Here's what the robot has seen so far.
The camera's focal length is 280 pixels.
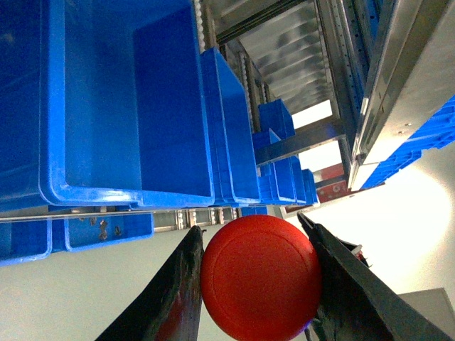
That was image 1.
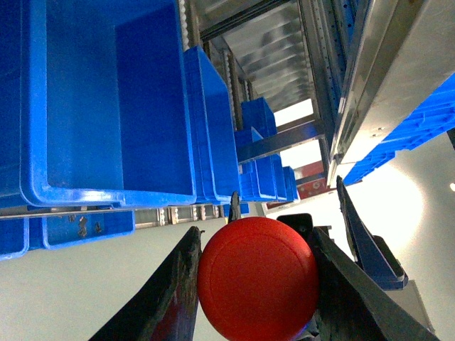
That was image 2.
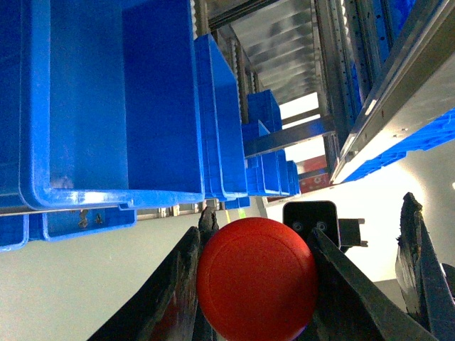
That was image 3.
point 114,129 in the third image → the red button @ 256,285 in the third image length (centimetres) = 56.2
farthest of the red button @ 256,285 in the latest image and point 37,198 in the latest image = point 37,198 in the latest image
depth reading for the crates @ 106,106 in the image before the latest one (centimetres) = 61.5
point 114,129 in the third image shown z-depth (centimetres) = 57.6
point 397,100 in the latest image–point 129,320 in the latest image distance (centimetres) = 39.4
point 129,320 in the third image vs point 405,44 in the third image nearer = point 129,320 in the third image
